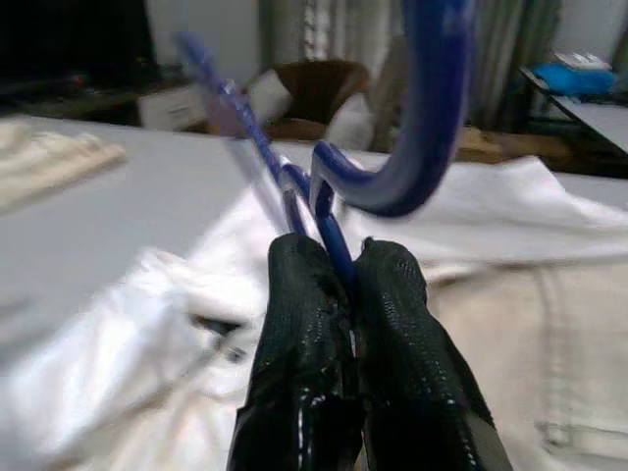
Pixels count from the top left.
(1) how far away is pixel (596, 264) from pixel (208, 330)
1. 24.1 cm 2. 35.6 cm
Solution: 1
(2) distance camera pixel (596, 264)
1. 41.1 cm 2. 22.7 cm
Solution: 2
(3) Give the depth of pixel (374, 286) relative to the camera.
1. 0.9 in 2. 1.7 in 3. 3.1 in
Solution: 3
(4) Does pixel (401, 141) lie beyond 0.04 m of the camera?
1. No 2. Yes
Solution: 2
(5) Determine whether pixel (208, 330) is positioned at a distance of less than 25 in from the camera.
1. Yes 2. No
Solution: 1
